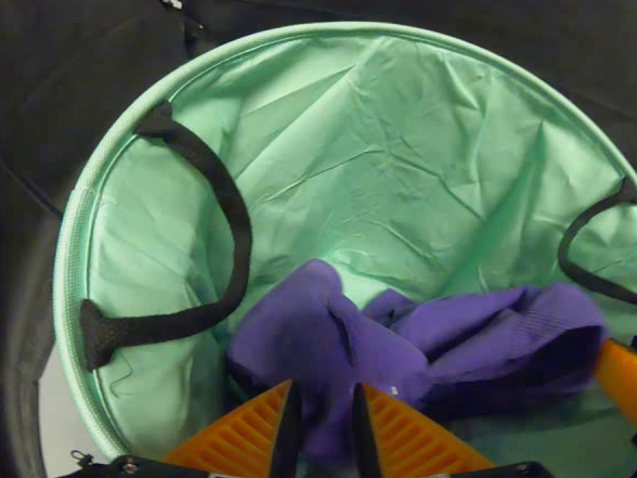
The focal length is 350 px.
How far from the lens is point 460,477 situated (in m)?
0.063

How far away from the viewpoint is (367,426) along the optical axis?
104mm

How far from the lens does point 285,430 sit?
0.104m

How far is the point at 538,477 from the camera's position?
2.19 inches

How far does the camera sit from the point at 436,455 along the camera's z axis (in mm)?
83

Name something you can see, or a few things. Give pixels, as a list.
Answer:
- purple garment [423,343]
- mint-green round laundry hamper [400,143]

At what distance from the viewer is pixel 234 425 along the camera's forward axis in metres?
0.104

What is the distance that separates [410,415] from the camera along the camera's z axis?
10.8cm
